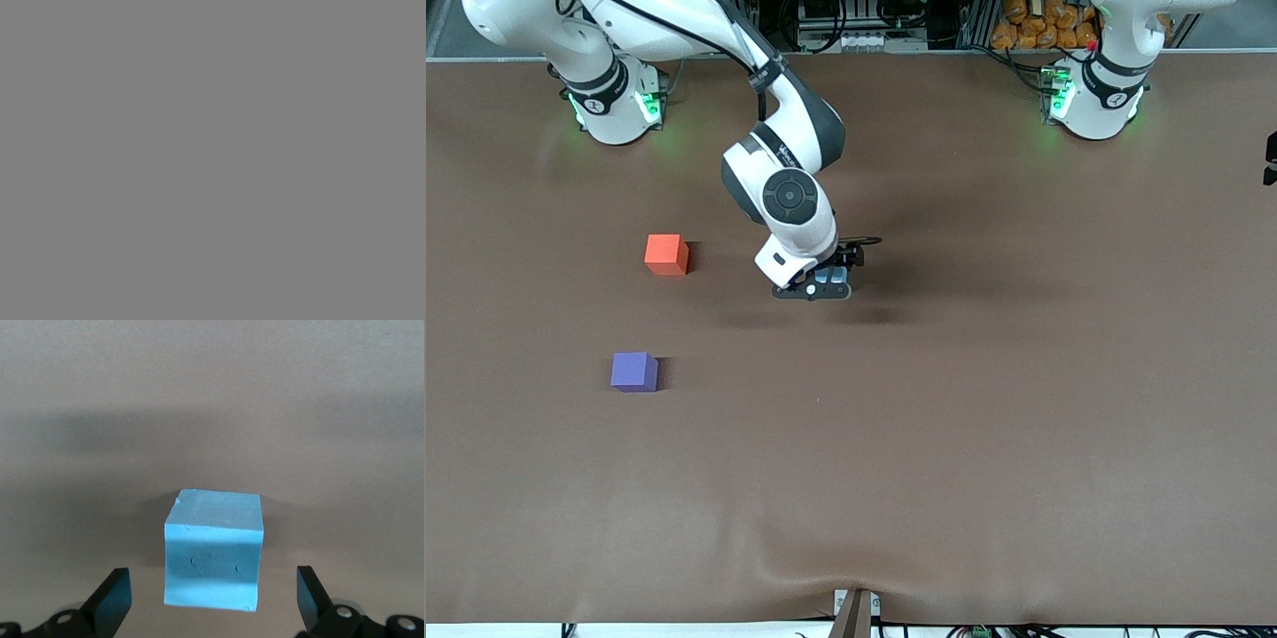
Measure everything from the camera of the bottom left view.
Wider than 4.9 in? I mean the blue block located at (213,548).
No.
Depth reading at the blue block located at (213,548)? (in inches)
6.2
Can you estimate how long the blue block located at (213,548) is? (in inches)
3.1
